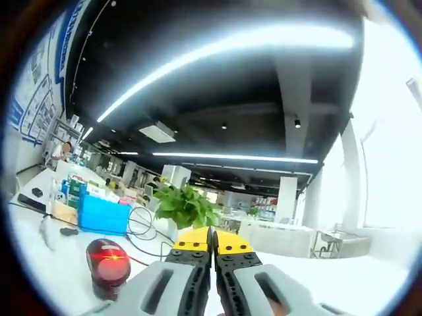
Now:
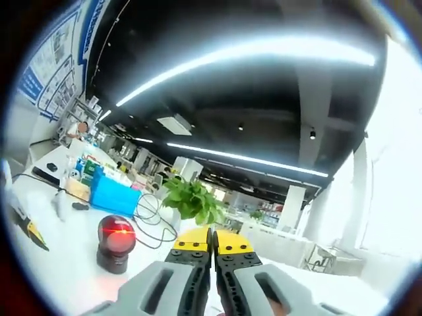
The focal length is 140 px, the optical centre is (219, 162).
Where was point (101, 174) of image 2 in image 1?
[84, 193]
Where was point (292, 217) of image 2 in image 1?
[288, 208]
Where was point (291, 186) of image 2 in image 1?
[282, 178]
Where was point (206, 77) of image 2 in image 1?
[184, 80]
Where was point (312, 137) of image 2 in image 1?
[297, 125]
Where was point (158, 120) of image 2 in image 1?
[140, 130]
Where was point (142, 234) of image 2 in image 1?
[138, 252]
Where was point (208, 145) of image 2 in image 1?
[194, 149]
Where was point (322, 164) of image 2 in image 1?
[311, 151]
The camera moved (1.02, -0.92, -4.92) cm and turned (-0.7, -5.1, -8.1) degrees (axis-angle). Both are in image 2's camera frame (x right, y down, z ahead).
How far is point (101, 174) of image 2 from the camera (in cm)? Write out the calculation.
In image 1: (84, 193)
Lens distortion: too large to triangulate
Depth by eye ~ 40.1 cm
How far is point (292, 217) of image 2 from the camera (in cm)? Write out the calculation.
In image 1: (288, 208)
Lens distortion: too large to triangulate
Depth by eye ~ 426.0 cm
